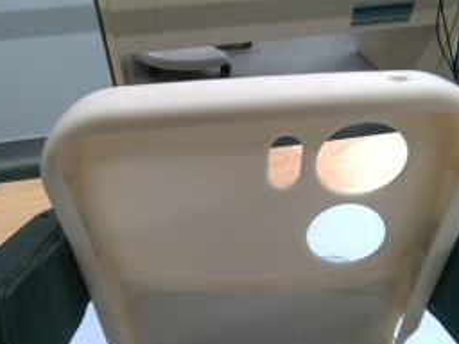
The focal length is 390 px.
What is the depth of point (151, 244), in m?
0.081
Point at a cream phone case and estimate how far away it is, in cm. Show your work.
Location: (264, 244)
Edge pixels: (70, 242), (454, 242)
Size in the image = 454 - 70 = 384 px
Physical size ≈ 7.5 cm
Distance from the camera = focal length · physical size / size in the image = 390 · 7.5 / 384 = 7.6 cm
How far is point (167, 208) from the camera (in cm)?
7.7
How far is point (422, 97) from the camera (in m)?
0.060
